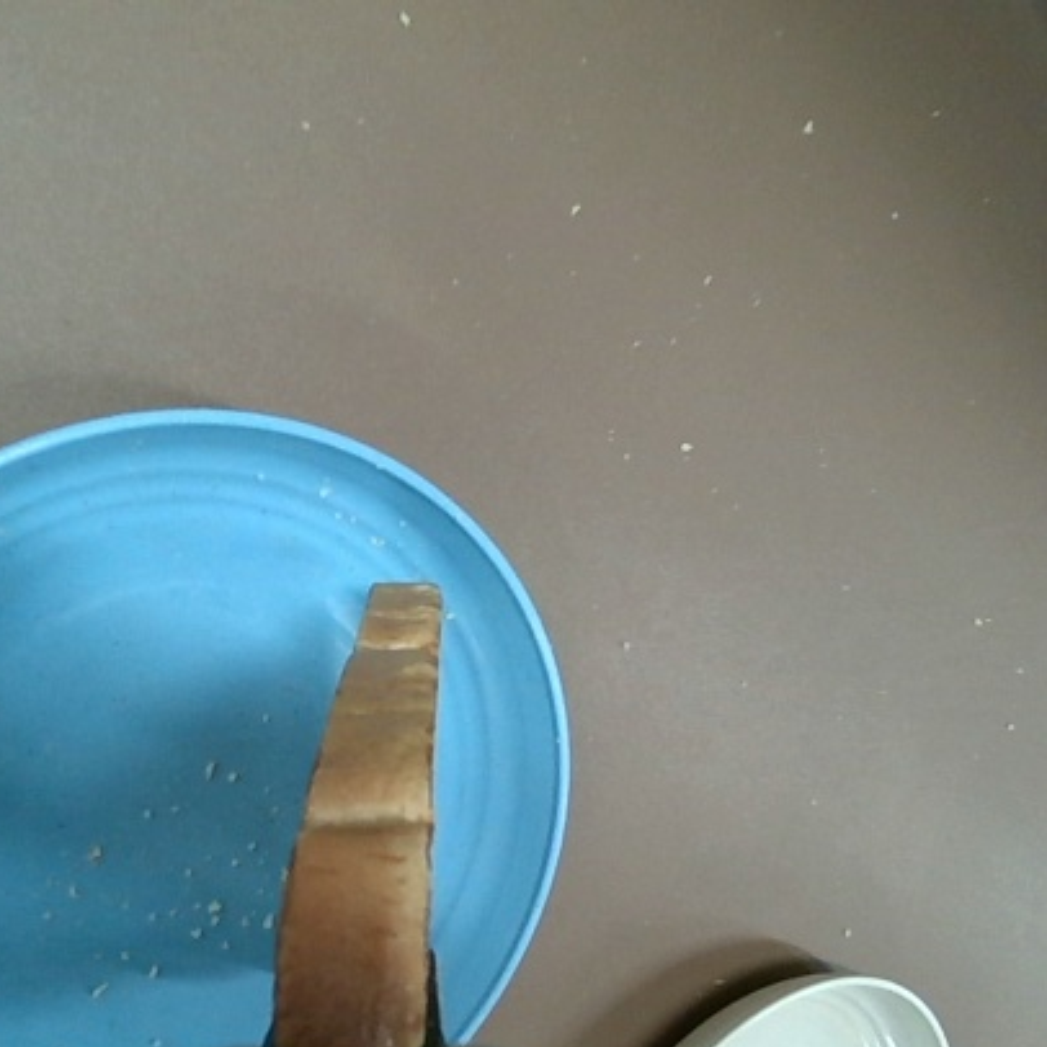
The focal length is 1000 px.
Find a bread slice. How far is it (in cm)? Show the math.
Pixel: (352, 968)
Opposite edges: (284, 908), (428, 913)
Span in the image = sqrt((428 - 284)**2 + (913 - 908)**2) = 144 px
True span ~ 1.8 cm
Depth = focal length * true span / span in the image = 1000 * 1.8 / 144 = 12.5 cm
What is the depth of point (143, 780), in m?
0.239
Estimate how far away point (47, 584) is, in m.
0.218
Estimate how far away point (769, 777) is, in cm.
35.5
